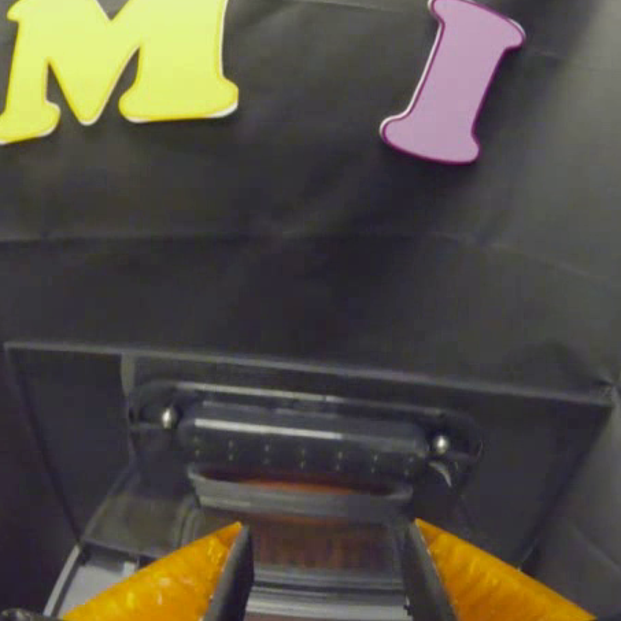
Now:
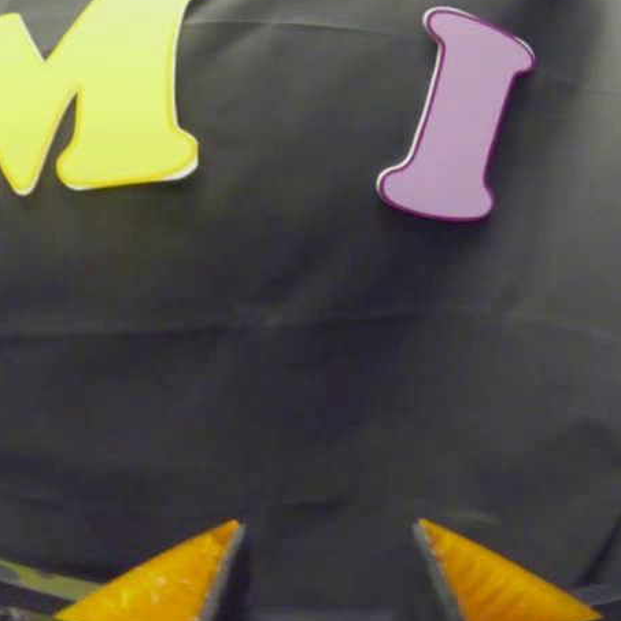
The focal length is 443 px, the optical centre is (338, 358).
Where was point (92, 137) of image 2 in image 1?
[151, 81]
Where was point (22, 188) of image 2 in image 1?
[87, 119]
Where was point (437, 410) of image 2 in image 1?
[421, 320]
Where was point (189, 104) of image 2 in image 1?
[233, 59]
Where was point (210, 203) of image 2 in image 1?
[242, 138]
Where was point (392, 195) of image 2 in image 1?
[393, 139]
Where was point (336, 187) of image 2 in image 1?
[347, 129]
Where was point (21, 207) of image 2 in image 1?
[83, 135]
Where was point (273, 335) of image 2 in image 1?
[288, 245]
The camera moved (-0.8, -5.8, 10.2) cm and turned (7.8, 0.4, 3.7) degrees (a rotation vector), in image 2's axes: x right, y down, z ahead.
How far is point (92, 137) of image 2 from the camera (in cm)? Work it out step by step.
In image 1: (151, 81)
Lens distortion: too large to triangulate
Estimated depth ≈ 31.9 cm
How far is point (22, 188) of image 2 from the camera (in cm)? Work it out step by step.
In image 1: (87, 119)
Lens distortion: too large to triangulate
Estimated depth ≈ 33.1 cm
